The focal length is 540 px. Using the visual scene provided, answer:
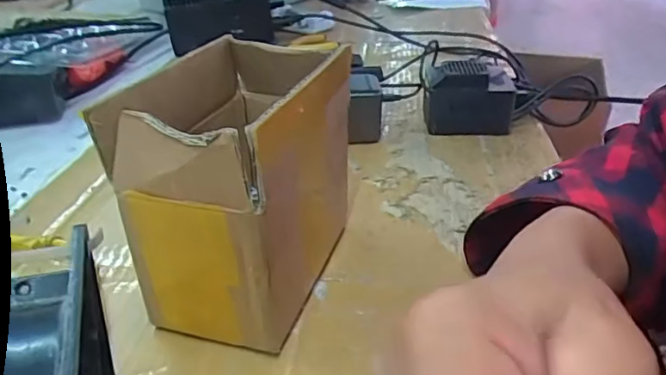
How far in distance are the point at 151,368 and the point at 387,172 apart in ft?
0.783

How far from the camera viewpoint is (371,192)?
0.416 metres

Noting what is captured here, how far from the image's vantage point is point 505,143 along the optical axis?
19.18 inches

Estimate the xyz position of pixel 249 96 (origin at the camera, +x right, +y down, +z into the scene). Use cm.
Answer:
(-5.3, -5.8, 35.0)

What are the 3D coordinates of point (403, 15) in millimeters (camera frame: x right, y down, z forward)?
(115, -282, 889)

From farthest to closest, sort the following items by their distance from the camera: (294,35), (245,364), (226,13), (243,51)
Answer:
1. (294,35)
2. (226,13)
3. (243,51)
4. (245,364)

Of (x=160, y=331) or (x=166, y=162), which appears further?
(x=160, y=331)

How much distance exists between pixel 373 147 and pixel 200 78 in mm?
216

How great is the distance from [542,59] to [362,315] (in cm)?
151.3

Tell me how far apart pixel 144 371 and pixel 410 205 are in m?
0.213

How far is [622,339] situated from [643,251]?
0.123 meters

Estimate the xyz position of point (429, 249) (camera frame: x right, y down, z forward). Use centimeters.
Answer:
(6.2, 4.0, 35.1)

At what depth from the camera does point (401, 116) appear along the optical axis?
54.4cm

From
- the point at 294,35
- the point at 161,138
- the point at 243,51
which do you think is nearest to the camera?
the point at 161,138

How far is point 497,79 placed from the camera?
0.503 metres

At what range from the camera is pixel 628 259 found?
0.763 ft

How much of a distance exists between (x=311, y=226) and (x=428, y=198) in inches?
5.14

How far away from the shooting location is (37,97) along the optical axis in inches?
20.41

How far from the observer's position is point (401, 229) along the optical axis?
374mm

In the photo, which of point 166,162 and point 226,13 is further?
point 226,13

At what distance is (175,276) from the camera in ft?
0.884

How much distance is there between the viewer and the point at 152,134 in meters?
0.229

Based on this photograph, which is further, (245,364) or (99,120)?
(245,364)
